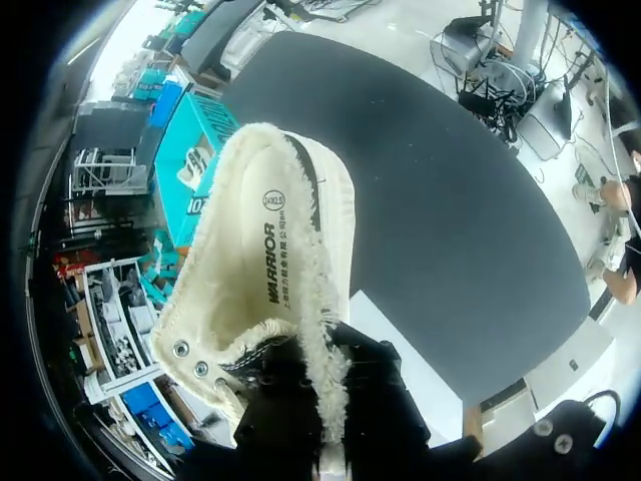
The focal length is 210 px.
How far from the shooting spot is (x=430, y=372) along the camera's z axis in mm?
338

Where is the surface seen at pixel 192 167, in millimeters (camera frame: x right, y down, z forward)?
(-380, -222, 472)

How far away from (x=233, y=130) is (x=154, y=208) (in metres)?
2.717

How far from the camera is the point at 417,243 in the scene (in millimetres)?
338

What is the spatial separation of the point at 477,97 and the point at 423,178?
905 millimetres

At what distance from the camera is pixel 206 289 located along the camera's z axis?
10.0 cm

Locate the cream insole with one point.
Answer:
(267,265)

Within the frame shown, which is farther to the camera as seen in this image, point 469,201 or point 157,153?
point 157,153

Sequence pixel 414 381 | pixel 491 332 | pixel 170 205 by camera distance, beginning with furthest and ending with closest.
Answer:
pixel 170 205
pixel 414 381
pixel 491 332

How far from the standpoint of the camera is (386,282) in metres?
0.370

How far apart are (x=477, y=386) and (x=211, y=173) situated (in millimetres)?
704

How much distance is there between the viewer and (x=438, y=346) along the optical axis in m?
0.333

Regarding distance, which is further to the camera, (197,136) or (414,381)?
(197,136)

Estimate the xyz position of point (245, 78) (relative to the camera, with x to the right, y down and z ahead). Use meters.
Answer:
(-0.270, -0.550, 0.486)

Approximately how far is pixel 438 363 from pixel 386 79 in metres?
0.577

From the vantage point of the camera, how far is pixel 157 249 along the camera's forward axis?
116.1 centimetres

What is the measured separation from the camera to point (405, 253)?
349 mm

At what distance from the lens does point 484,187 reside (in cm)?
27.2
